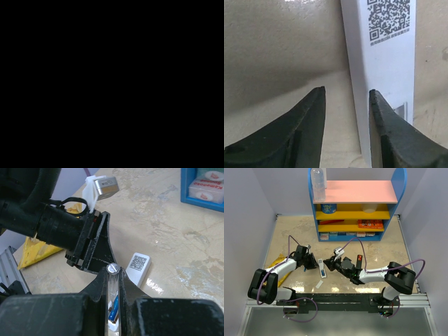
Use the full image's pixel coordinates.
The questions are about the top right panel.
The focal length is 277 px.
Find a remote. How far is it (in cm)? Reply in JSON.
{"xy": [387, 43], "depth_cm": 14.5}
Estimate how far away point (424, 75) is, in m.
0.212
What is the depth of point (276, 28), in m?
0.132
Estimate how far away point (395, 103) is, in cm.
17.2
